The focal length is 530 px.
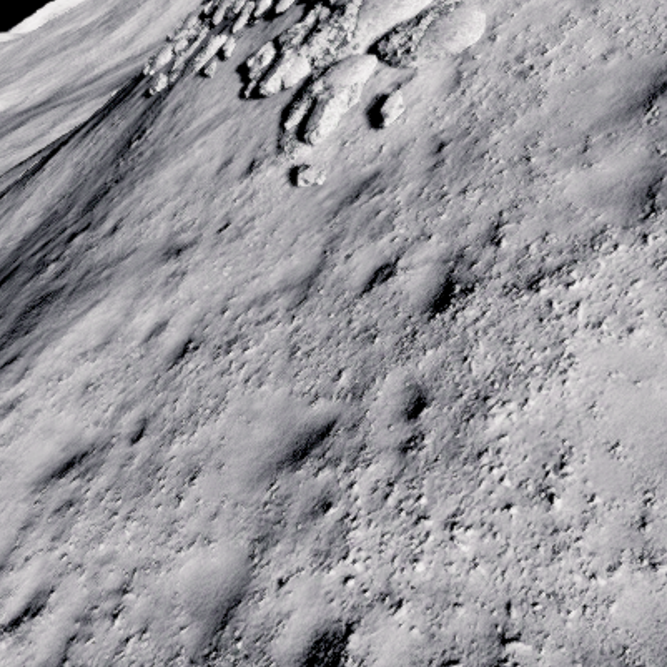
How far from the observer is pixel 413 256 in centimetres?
666

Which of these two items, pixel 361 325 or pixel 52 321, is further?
pixel 52 321

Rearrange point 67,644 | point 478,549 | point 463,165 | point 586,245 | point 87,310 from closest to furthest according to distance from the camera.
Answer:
point 478,549
point 586,245
point 67,644
point 463,165
point 87,310

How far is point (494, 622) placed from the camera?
13.3 feet

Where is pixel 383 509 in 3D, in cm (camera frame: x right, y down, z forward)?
(45, 162, 497)

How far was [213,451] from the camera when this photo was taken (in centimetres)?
650

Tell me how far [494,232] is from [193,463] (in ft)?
14.9

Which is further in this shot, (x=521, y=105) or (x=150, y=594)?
(x=521, y=105)

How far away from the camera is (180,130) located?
1367cm

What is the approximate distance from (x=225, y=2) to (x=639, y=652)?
62.2 feet

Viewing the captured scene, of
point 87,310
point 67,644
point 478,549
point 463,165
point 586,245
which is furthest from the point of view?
point 87,310

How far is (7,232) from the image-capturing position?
1983cm

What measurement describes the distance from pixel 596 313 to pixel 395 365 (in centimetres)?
203

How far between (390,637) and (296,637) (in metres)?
0.88

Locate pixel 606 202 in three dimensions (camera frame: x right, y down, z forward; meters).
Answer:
(2.84, -1.38, 5.59)

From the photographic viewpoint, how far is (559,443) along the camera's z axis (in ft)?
14.8

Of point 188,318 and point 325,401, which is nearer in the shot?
point 325,401

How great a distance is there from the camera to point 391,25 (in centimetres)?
956

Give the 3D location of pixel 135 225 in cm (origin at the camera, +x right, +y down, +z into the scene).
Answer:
(-448, -245, 1186)

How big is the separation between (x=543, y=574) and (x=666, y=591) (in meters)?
0.78

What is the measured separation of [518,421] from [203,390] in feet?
13.8

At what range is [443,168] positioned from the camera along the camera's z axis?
734 cm

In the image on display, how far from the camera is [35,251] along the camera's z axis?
49.4 feet
